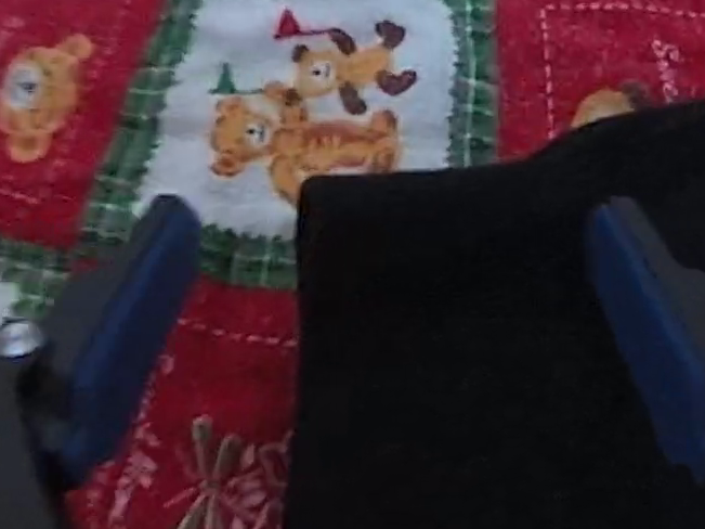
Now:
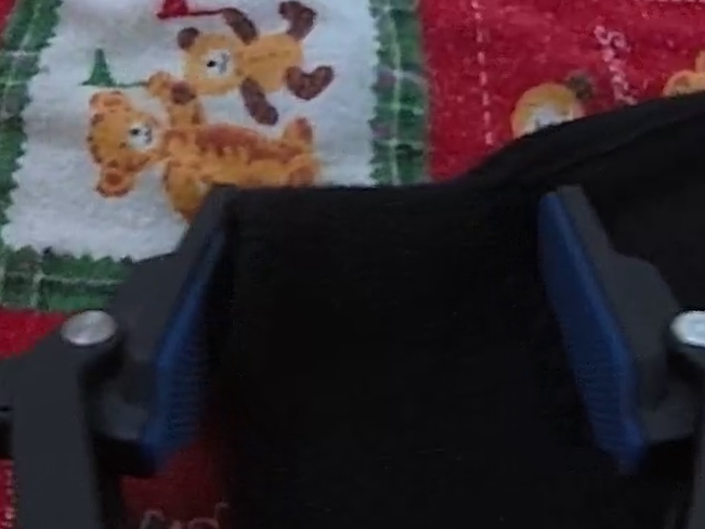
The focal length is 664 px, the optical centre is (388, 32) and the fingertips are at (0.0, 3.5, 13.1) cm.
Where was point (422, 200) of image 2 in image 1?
[472, 181]
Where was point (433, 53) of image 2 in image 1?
[505, 66]
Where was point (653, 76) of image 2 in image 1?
[702, 83]
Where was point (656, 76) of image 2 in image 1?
out of view
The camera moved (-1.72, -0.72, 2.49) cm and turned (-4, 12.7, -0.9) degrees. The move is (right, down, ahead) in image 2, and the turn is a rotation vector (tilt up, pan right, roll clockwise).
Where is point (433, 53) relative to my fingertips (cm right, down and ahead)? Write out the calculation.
In image 1: (505, 66)
Lens distortion: small
Without the rotation = (505, 66) rotated by (4, -12.7, 0.9) degrees = (356, 20)
Disparity in x = 356 - 433 = -77 px
Pixels from centre = 356 - 388 = -32 px
Depth = (focal length × move right - pixels from centre × move ahead) / disparity = (664 × (-1.72) - (-32) × 2.49) / (-77) = (-1142.08 - (-79.68)) / (-77) = -1062.4 / (-77) = 13.8 cm
Right of the camera = (x - centre x) × depth / focal length = (433 - 388) × 13.8 / 664 = 0.9 cm
Down from the camera = (y - centre y) × depth / focal length = (53 - 32) × 13.8 / 664 = 0.4 cm
Offset = (right, down, depth) - fingertips = (0.9, 0.4, 13.8) - (0.0, 3.5, 13.1) = (0.9, -3.1, 0.7) cm
Between the fingers? no
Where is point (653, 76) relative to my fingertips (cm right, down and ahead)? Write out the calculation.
In image 1: (702, 83)
Lens distortion: too large to triangulate
Depth by eye ≈ 14.3 cm
Right of the camera ≈ 6.1 cm
Down from the camera ≈ 1.0 cm
Offset = (right, down, depth) - fingertips = (6.1, 1.0, 14.3) - (0.0, 3.5, 13.1) = (6.1, -2.5, 1.2) cm
Between the fingers? no
